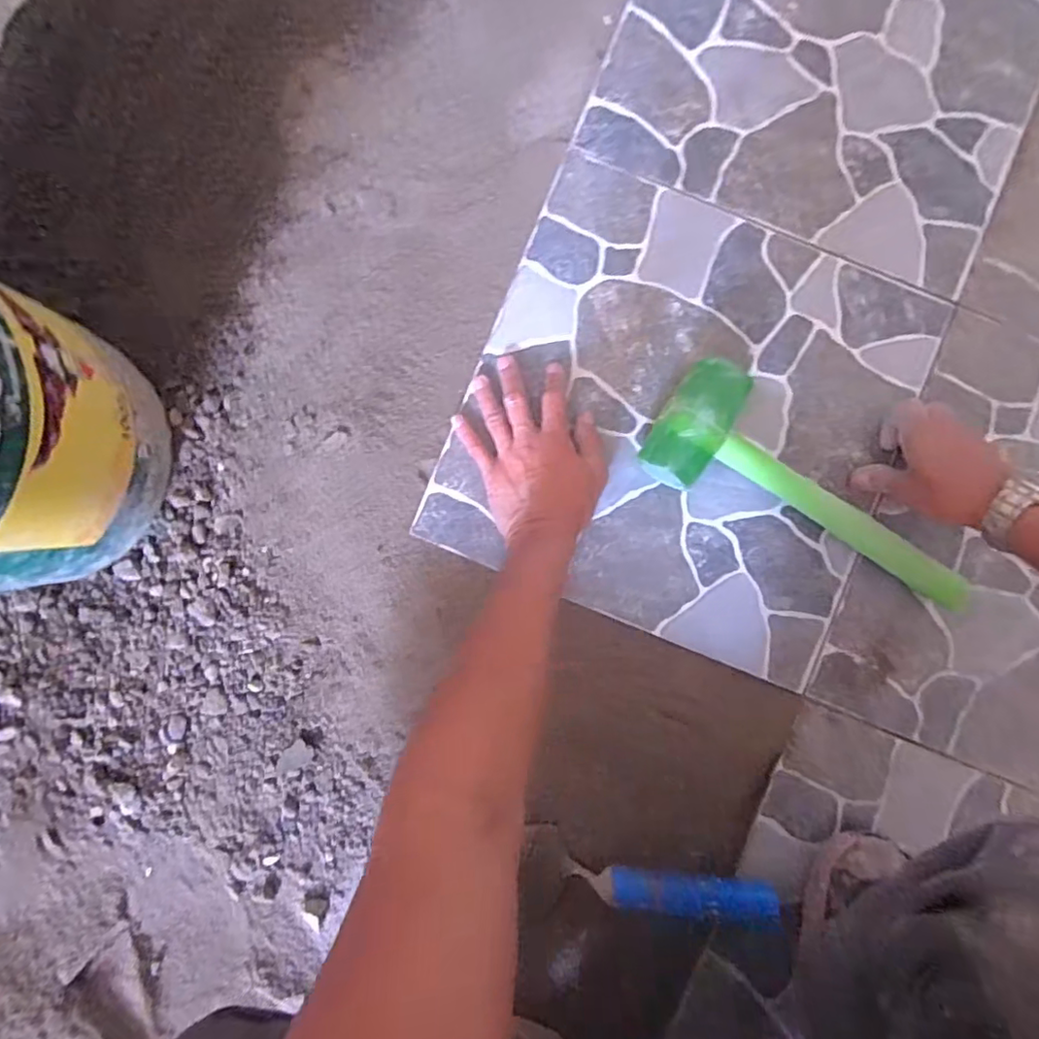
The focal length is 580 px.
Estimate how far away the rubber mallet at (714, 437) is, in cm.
52.5
